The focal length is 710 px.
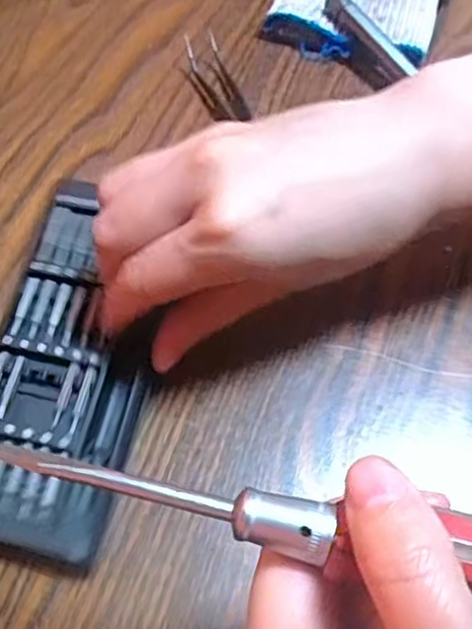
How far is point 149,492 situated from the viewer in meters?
0.15

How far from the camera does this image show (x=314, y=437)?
0.27m

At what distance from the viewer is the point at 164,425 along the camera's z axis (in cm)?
26.7

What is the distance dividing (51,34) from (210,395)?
0.725ft

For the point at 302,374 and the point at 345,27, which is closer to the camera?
the point at 302,374

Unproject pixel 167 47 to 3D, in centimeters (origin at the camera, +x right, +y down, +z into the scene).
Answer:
(-3.6, -13.3, 37.6)

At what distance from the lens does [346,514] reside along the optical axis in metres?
0.14

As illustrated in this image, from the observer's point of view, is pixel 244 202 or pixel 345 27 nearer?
pixel 244 202

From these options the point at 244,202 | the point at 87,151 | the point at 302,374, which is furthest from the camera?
the point at 87,151

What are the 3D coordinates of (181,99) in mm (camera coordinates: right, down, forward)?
(-27, -103, 358)

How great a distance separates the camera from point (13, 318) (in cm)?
27.2

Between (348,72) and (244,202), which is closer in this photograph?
(244,202)

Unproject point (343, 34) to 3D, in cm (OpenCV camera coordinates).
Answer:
(5.1, -13.3, 36.8)

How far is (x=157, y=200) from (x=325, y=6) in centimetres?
19.7

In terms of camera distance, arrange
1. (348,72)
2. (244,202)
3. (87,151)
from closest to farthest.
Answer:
(244,202) < (87,151) < (348,72)

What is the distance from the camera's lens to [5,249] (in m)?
0.31

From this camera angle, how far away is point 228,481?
0.26 metres

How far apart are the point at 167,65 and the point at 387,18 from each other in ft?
0.36

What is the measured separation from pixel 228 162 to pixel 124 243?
0.04 m

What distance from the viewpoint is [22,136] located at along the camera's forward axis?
0.34 metres

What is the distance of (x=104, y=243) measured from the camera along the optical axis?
0.774 ft

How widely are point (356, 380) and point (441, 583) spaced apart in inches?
6.13

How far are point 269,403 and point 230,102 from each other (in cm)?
15.7
